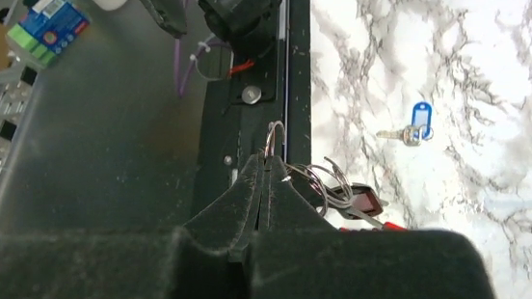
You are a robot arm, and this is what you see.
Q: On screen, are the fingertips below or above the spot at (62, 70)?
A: below
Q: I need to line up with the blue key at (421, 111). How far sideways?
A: right: 18.1 centimetres
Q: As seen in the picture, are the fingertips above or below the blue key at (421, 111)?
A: below
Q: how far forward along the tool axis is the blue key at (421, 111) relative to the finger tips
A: roughly 22.3 centimetres
